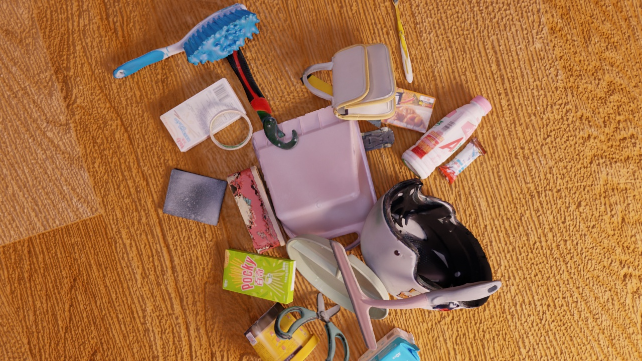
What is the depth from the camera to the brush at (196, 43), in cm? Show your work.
Edge pixels: (115, 77), (244, 5)
Physical size parallel to the image plane ≈ 29.7 cm
Size in the image = √((244 - 115)² + (77 - 5)²) = 148 px
Focal length ≈ 460 px
Distance from the camera = focal length · physical size / size in the image = 460 · 29.7 / 148 = 92.3 cm
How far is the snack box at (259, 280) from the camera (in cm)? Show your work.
Edge pixels: (223, 270), (294, 283)
Physical size parallel to the image plane ≈ 14.7 cm
Size in the image = √((294 - 223)² + (283 - 270)²) = 72 px
Distance from the camera = focal length · physical size / size in the image = 460 · 14.7 / 72 = 93.9 cm
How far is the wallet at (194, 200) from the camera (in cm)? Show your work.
Edge pixels: (167, 190), (222, 204)
Physical size parallel to the image plane ≈ 11.9 cm
Size in the image = √((222 - 167)² + (204 - 190)²) = 57 px
Distance from the camera = focal length · physical size / size in the image = 460 · 11.9 / 57 = 96.0 cm
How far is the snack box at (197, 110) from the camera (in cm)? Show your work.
Edge pixels: (170, 135), (236, 95)
Physical size parallel to the image plane ≈ 16.0 cm
Size in the image = √((236 - 170)² + (135 - 95)²) = 77 px
Distance from the camera = focal length · physical size / size in the image = 460 · 16.0 / 77 = 95.6 cm
